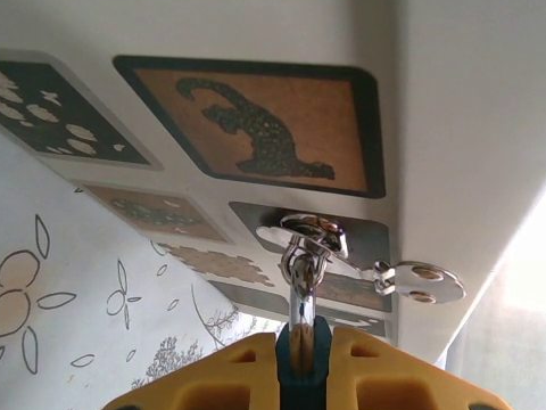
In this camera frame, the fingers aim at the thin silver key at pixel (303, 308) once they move up.
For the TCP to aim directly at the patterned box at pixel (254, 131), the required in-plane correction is 0.3 inches left and 2.1 inches up.
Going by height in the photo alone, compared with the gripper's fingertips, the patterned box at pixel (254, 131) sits higher.
